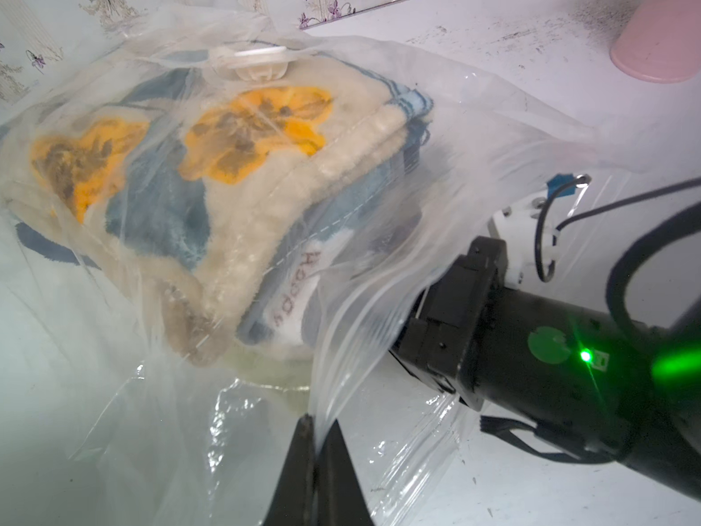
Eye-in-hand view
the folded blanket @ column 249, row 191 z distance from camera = 0.160m.
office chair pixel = Can't see any office chair.
